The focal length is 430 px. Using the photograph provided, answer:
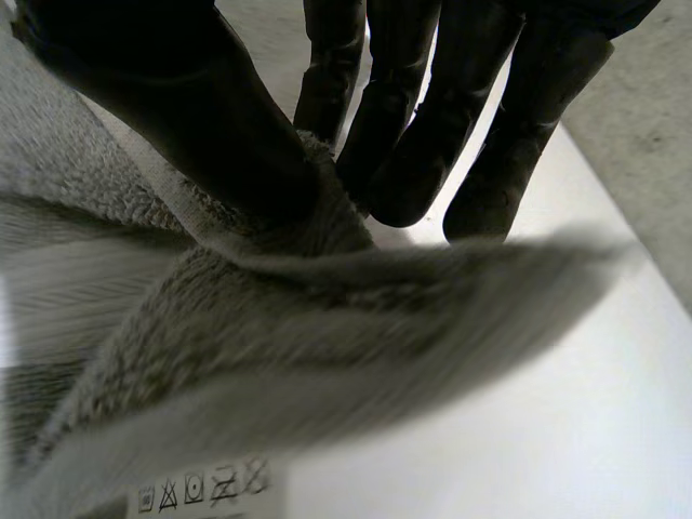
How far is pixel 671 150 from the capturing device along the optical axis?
0.51m

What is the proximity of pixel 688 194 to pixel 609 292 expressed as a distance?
0.546 feet

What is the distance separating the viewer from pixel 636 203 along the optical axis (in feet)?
1.79

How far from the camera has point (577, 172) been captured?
21.66 inches

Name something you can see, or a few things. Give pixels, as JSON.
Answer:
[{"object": "care label", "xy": [200, 492]}]

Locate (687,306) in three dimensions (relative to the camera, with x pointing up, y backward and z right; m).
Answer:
(-0.062, -0.519, 0.424)

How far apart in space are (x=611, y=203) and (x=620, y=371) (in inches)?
9.34

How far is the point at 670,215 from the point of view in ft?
1.70

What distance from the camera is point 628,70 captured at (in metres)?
0.53

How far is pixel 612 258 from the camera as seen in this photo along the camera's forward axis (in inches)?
19.73

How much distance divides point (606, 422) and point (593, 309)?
11.3 cm

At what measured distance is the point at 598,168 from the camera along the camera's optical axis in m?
0.57

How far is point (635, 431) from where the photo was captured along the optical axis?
0.40 metres

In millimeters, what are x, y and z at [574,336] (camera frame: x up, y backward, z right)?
(-80, -419, 230)

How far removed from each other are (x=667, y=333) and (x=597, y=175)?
218 millimetres
